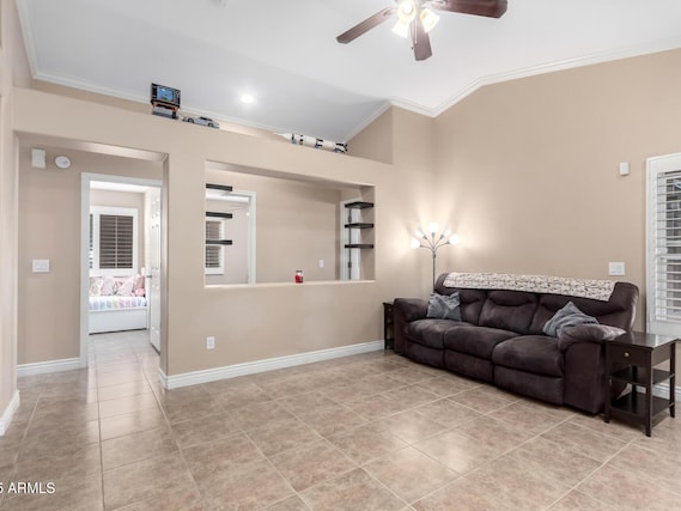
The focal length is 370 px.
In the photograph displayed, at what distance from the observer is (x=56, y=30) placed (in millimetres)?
3586

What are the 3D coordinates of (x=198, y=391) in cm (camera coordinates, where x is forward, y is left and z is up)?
(355, 135, -130)

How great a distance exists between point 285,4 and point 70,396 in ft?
13.6

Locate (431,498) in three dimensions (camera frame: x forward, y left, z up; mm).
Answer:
(1941, -486, -1292)

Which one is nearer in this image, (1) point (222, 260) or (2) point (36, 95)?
(2) point (36, 95)

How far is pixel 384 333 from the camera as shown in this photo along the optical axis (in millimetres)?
5137

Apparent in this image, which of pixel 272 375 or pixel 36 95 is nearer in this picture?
pixel 36 95

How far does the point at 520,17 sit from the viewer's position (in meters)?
3.46

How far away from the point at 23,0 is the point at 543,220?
5.47 m

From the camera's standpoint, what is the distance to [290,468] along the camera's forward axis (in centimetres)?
225

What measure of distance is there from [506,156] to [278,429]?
4073 millimetres

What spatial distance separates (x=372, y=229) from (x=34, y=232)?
392 centimetres

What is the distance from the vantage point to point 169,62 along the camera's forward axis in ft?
13.5

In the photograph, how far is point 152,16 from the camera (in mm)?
3504

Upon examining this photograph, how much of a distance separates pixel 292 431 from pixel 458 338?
6.63ft

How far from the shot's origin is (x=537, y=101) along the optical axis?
4268 millimetres

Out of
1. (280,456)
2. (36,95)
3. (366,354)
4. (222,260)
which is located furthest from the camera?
(222,260)

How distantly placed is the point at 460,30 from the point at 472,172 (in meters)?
1.82

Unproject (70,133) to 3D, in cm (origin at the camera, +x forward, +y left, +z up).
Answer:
(319, 227, 103)

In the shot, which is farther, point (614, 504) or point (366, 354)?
point (366, 354)

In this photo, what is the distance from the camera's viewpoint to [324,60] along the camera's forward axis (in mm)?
4263

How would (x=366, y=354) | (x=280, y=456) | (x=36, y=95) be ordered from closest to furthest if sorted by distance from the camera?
(x=280, y=456) → (x=36, y=95) → (x=366, y=354)

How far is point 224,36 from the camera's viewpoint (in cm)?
378
